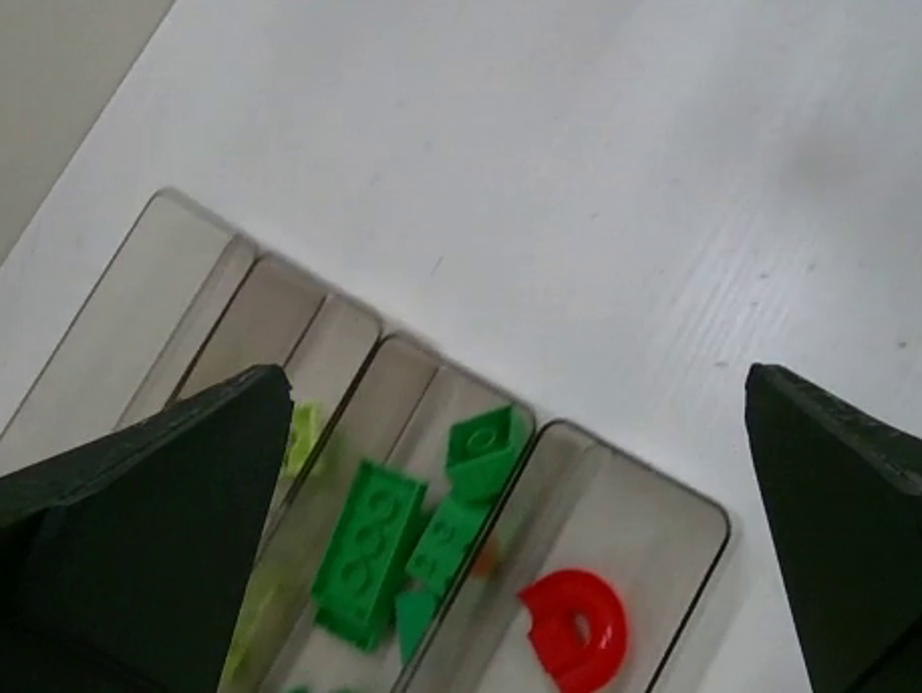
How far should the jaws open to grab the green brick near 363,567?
1.4 in

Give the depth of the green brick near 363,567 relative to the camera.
13.3 in

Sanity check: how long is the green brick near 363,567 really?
2.9 in

